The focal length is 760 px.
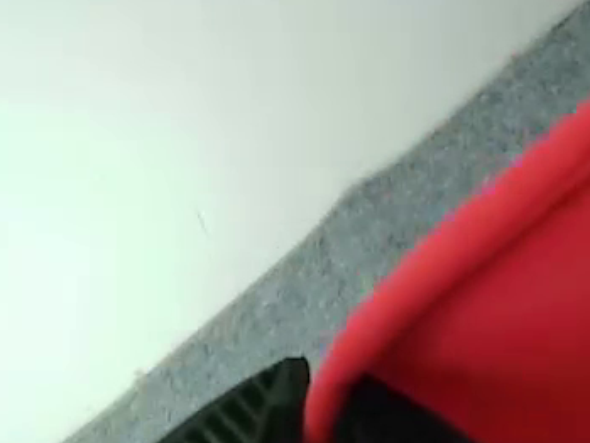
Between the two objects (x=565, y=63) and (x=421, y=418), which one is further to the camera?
(x=565, y=63)

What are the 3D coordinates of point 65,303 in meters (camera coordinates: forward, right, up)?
(0.436, -0.127, -0.046)

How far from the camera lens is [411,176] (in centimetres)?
39.4

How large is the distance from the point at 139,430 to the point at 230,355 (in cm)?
8.2

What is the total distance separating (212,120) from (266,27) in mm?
54

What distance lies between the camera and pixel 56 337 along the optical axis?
1.483ft

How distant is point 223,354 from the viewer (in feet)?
1.453

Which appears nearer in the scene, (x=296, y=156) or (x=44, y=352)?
(x=296, y=156)

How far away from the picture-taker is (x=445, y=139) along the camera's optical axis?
0.388 meters

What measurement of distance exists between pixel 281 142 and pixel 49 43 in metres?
0.119

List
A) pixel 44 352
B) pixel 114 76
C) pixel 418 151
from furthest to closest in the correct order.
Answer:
pixel 44 352 → pixel 418 151 → pixel 114 76

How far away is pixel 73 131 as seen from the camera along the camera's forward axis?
0.361 metres

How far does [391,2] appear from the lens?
35.5 cm

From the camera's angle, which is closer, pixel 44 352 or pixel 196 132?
pixel 196 132

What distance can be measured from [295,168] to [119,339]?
156mm

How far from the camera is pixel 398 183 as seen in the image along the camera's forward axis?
399 millimetres

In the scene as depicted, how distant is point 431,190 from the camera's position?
380 mm

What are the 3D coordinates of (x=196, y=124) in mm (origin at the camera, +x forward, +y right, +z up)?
(376, -47, 47)

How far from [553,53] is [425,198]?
0.093m

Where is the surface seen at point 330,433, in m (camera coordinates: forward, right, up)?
(0.124, 0.006, -0.035)

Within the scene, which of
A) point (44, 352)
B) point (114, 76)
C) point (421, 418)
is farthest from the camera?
point (44, 352)

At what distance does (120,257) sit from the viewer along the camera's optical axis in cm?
42.4

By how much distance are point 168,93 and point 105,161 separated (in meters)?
0.048
